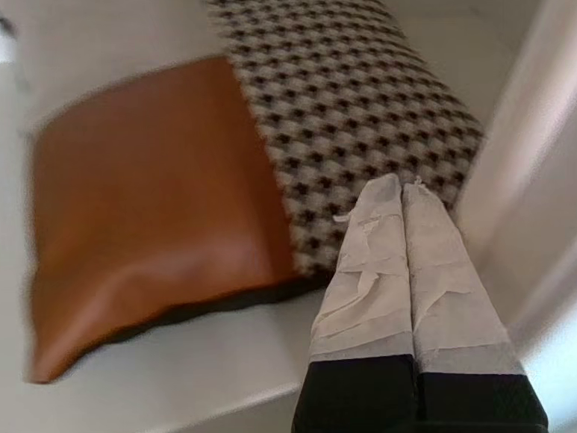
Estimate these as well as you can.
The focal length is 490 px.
In this photo, of the point at column 89, row 6 and the point at column 191, row 422, the one closer to the camera is the point at column 191, row 422.
How much farther the point at column 245, row 93 is than the point at column 168, row 229 from the camera: 72 mm.
Comparing how far the point at column 196, row 51 and the point at column 34, row 412 are from the camera, the nearer is the point at column 34, row 412.
The cushion at column 186, row 156 sits 403 mm from the camera.
The estimated depth of the point at column 179, row 260 from the camera is 367 mm.
